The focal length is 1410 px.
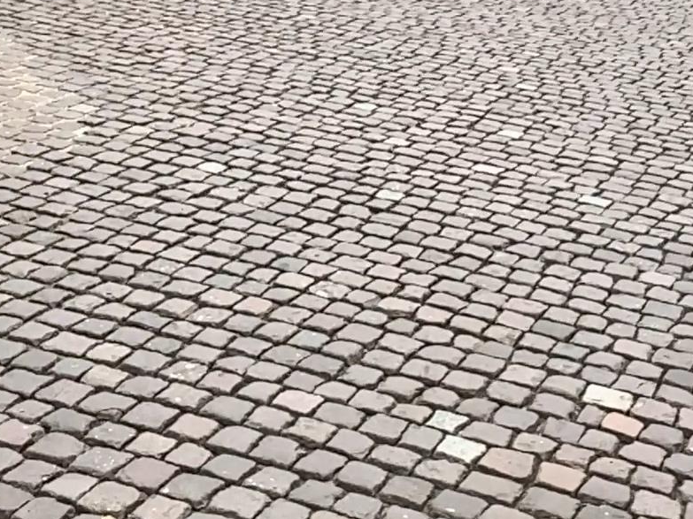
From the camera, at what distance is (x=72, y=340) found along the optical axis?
3.57 meters

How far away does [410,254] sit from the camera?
425 centimetres

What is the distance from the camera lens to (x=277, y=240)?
428cm

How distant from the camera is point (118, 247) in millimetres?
4200

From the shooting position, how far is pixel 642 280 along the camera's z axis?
4222 mm

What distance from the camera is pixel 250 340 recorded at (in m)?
3.64

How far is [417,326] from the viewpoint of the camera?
3779 millimetres
